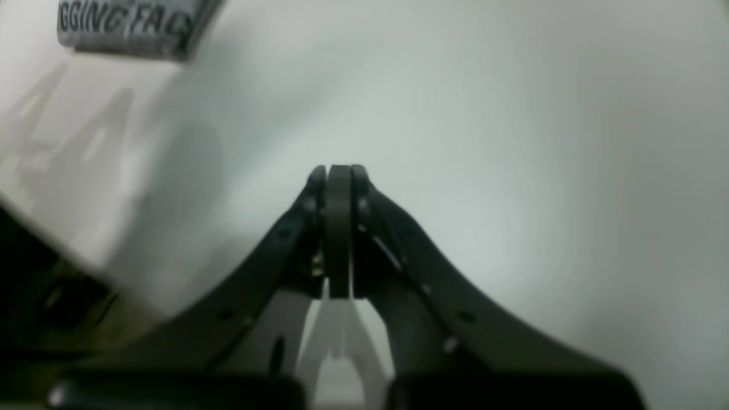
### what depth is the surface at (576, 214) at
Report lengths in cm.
19.8 centimeters.

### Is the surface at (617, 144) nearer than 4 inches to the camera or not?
No.

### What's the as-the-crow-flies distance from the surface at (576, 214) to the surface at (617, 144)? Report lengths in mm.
64 millimeters.

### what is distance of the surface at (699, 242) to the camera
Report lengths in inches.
7.2 inches.

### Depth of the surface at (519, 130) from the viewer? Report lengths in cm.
22.7 centimeters.

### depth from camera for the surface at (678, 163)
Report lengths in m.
0.203 meters.

